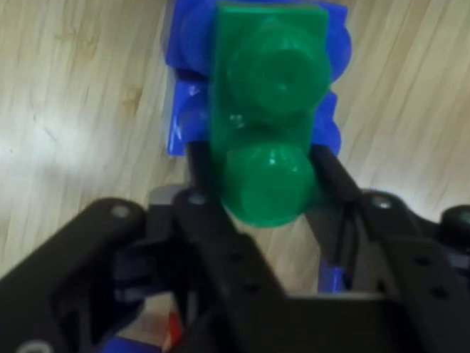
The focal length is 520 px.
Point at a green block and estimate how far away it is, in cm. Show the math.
Pixel: (272, 113)
Edges: (265, 226), (273, 5)
Apparent size = √((273 − 265)² + (226 − 5)²) = 221 px
True size ≈ 6.3 cm
Depth = focal length × true size / apparent size = 520 × 6.3 / 221 = 14.8 cm
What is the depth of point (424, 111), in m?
0.246
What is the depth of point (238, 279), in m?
0.091
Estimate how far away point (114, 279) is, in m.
0.115
